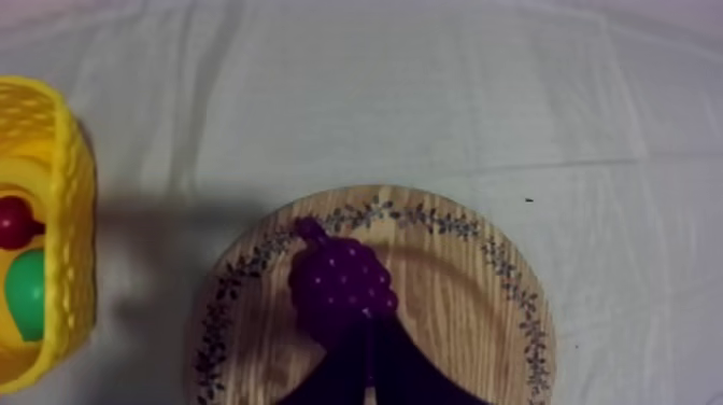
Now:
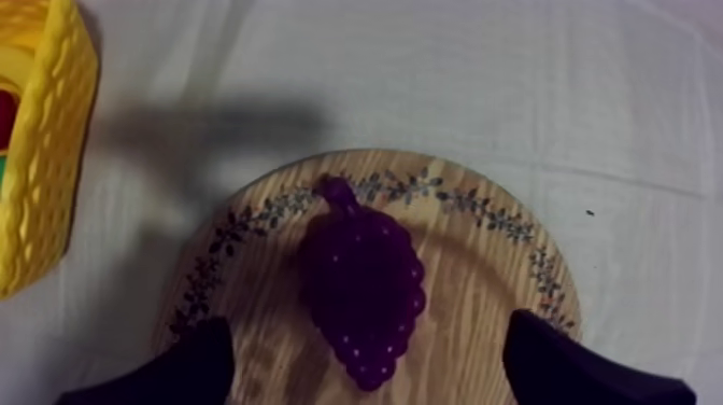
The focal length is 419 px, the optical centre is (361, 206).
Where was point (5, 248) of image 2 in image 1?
[55, 319]
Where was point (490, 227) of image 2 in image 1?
[441, 232]
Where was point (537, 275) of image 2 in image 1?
[492, 261]
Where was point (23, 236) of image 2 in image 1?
[66, 308]
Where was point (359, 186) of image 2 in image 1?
[327, 222]
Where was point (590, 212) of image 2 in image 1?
[529, 200]
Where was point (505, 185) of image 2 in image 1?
[447, 194]
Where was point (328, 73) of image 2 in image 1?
[283, 136]
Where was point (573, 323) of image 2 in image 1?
[536, 295]
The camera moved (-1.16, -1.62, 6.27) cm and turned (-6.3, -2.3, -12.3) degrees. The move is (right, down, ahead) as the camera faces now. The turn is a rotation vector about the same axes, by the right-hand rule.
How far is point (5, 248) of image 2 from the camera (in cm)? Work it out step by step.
Same point in image 1: (55, 319)
Lens distortion: too large to triangulate
Depth by eye ≈ 15.7 cm
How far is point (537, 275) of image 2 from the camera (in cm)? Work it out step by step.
Same point in image 1: (492, 261)
Lens distortion: too large to triangulate
Depth by eye ≈ 28.8 cm
